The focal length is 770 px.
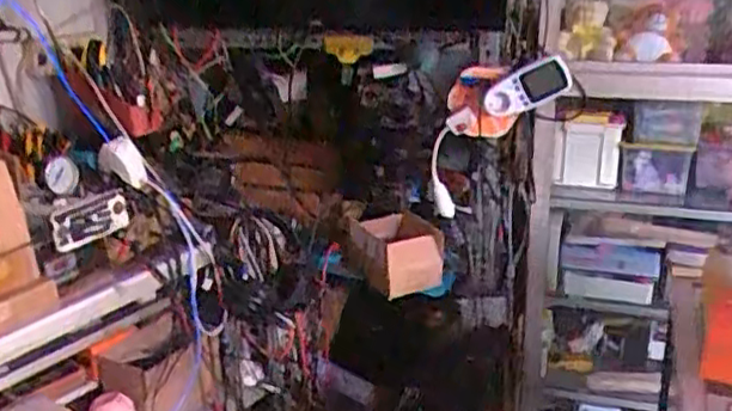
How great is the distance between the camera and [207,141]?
183.4 centimetres

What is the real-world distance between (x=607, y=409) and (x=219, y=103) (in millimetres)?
1192

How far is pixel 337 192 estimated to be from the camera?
1.812 metres

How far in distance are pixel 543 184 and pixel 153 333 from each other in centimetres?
82.8

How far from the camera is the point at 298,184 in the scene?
1.841m

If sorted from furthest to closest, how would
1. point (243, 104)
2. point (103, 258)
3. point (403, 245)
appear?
point (243, 104) → point (403, 245) → point (103, 258)

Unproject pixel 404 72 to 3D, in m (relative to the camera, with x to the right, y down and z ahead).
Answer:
(0.075, -0.257, 1.480)

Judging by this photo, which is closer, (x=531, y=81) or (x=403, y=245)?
(x=531, y=81)

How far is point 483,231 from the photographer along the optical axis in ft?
5.269

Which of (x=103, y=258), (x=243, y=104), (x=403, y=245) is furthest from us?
(x=243, y=104)

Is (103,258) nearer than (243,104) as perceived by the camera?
Yes

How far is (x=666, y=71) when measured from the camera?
60.11 inches

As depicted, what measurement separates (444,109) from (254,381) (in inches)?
26.33

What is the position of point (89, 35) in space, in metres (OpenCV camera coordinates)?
(-0.582, -0.358, 1.613)

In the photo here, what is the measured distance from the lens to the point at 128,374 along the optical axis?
1.441 meters

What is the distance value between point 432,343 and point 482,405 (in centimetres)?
18.2

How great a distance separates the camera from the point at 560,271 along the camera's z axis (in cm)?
181.6

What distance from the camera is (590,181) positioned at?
1858mm

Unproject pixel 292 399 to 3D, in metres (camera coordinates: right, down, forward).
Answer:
(-0.157, 0.414, 1.635)

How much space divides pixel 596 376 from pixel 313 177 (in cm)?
84.0

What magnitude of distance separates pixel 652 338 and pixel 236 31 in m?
1.177

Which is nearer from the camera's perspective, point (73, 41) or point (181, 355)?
point (181, 355)

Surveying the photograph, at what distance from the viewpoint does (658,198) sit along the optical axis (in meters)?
1.679
